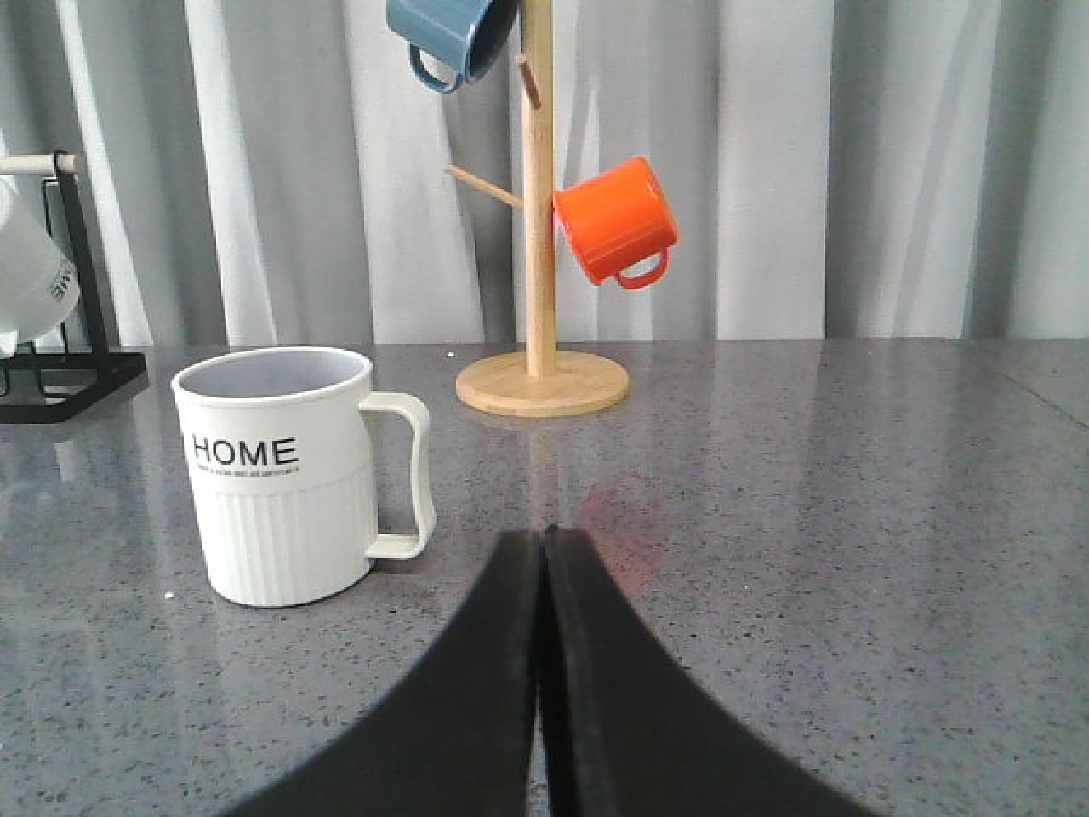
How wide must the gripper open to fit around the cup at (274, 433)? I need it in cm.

My estimate is 9.9 centimeters.

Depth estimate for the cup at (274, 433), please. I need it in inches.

13.1 inches or so.

